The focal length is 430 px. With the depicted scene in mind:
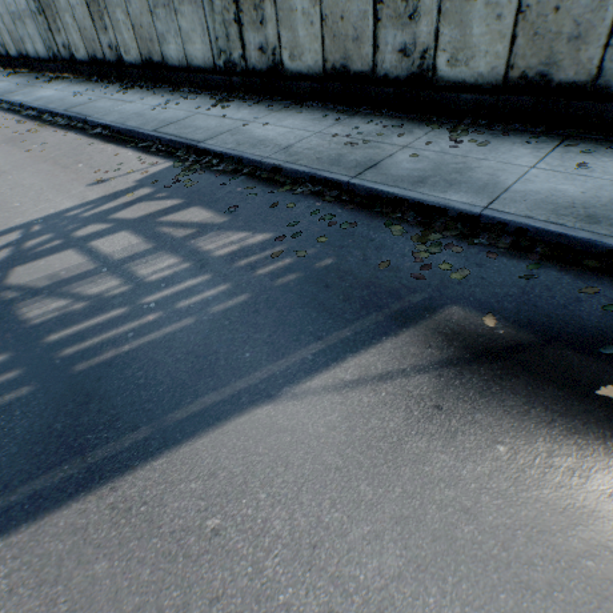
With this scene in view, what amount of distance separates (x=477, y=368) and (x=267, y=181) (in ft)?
15.6

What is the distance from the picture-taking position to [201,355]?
3.95m

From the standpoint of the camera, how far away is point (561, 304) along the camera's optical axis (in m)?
4.08

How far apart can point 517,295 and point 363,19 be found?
6.41 m

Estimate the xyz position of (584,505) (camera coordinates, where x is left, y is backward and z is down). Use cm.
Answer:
(-167, -265, 121)

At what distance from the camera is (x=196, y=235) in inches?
229

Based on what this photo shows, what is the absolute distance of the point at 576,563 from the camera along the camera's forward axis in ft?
7.89

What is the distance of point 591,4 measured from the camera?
19.5 feet

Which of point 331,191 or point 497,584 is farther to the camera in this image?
point 331,191

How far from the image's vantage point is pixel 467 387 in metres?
3.42

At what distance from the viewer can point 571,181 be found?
5.52m

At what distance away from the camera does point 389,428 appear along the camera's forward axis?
3.17 metres

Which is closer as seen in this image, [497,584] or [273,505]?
[497,584]

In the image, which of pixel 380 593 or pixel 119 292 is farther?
pixel 119 292

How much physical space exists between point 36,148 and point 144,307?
8124 millimetres

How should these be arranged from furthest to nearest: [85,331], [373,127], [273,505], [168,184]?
[373,127]
[168,184]
[85,331]
[273,505]

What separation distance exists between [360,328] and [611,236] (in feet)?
9.00

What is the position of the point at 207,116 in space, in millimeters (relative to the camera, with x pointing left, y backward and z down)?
(2305, -9802, -4335)

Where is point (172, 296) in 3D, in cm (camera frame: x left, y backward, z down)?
(152, -473, -11)

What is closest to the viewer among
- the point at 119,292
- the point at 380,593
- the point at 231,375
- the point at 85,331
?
the point at 380,593

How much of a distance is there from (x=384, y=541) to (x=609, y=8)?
23.1 feet

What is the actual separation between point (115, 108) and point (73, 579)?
39.6 feet

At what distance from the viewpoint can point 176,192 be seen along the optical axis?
23.1ft
